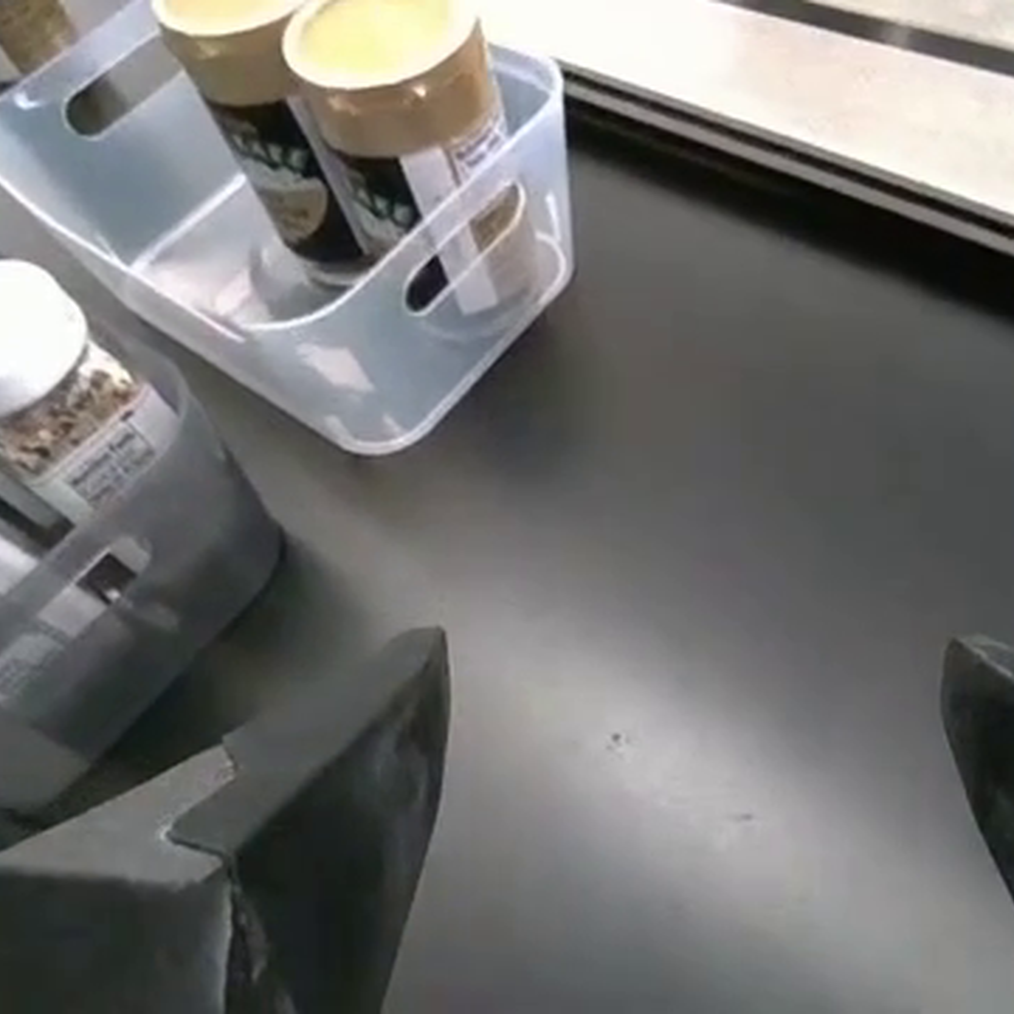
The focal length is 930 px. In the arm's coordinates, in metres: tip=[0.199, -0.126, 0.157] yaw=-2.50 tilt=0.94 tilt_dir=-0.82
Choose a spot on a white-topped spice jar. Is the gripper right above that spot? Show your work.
White-topped spice jar: at (71, 421)
Where the gripper would land: (746, 920)
Offset right in the image ≈ -0.169 m
Offset up in the image ≈ 0.113 m
Image right, in the arm's axes = (cos(yaw), sin(yaw)) = (cos(-2.50), sin(-2.50)) = (-0.801, -0.598)
Image up, in the arm's axes = (-sin(yaw), cos(yaw)) = (0.598, -0.801)
Move = offset right · image right + offset up · image up = -0.169 · (-0.801, -0.598) + 0.113 · (0.598, -0.801) = (0.203, 0.011) m
Target = tip + move = (0.199, -0.126) + (0.203, 0.011) = (0.402, -0.115) m
Distance to move = √(0.203² + 0.011²) = 0.203 m
Lined up (within 0.02 m)? 0.203 ≥ 0.02, so no
